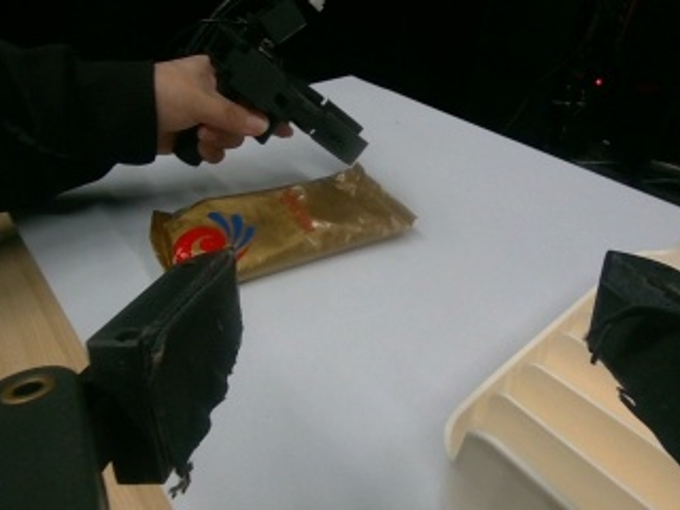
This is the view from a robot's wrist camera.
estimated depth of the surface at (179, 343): 0.07 meters
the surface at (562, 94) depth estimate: 1.70 meters
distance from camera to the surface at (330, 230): 0.36 meters
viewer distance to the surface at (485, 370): 0.28 meters
